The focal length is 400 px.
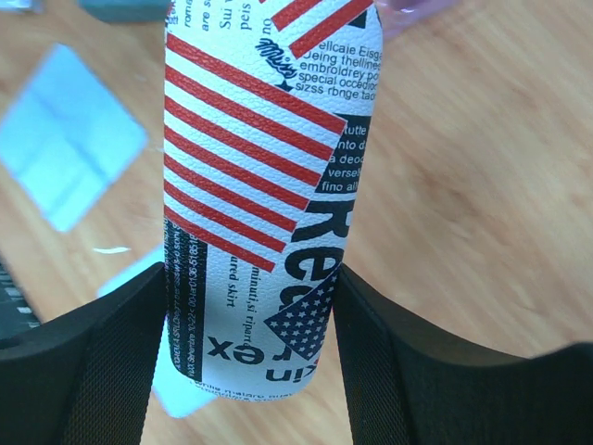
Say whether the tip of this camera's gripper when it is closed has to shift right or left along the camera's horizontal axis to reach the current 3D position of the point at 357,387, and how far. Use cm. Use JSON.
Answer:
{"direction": "right", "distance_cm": 3.4}

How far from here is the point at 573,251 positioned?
0.30m

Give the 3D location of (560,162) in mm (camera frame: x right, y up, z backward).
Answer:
(187, 43, -297)

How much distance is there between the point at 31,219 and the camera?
38.1 cm

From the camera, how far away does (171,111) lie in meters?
0.11

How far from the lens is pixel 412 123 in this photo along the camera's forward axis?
1.028ft

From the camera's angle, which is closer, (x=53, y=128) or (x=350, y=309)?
(x=350, y=309)

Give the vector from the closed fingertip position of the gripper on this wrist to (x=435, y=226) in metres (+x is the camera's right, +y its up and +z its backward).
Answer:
(0.123, 0.015, -0.165)

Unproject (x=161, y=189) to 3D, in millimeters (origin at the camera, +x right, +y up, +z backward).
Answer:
(-123, 30, -354)

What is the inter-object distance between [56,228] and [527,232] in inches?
16.18

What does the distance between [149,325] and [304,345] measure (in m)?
0.05

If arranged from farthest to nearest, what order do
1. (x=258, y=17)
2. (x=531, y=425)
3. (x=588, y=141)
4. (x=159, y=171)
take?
1. (x=159, y=171)
2. (x=588, y=141)
3. (x=258, y=17)
4. (x=531, y=425)

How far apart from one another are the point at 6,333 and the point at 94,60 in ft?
0.96

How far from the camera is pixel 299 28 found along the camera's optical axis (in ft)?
0.32

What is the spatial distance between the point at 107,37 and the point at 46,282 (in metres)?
0.24

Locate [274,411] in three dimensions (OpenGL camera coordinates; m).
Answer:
(-0.019, -0.162, -0.342)

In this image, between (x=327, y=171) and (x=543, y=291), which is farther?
(x=543, y=291)

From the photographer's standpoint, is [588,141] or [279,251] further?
[588,141]

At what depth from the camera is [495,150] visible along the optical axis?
0.997 ft

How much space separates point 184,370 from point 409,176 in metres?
0.23

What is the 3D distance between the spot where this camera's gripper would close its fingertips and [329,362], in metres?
0.21

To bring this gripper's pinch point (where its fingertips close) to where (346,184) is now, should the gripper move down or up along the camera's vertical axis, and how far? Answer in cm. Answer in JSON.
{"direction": "up", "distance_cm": 3.0}

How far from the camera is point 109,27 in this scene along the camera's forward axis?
356 millimetres

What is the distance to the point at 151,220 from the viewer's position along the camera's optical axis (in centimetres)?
35.7

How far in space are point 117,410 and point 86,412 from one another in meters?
0.02

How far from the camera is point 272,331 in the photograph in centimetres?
13.1

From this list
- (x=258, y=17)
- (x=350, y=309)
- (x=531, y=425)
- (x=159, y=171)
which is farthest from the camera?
(x=159, y=171)
